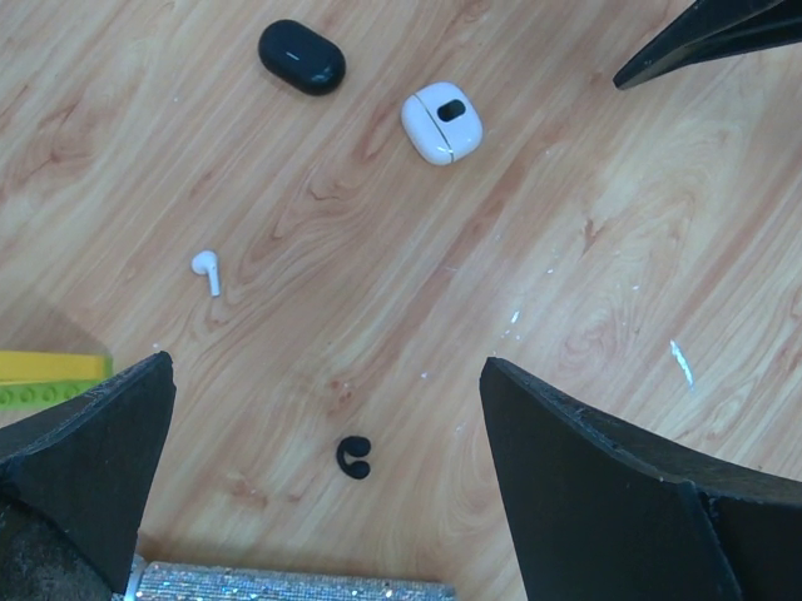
Operator: Straight-line distance, gripper fingertips to the white earbud at [206, 262]? Give it in centimetres. Return JSON.
Robot: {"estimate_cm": 23.8}
Operator: from the fingertips, is the black earbud at [354, 447] under 10 cm away
Return JSON.
Robot: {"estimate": false}
Operator: Work out how far the small white glossy charging case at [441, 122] is from the camera's viewpoint. Give it in centimetres. Return JSON.
Robot: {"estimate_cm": 35.2}
Operator: sideways move needed to align with the small white glossy charging case? Give it in centimetres. Return JSON. Count right as positive.
Robot: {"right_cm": 7.2}
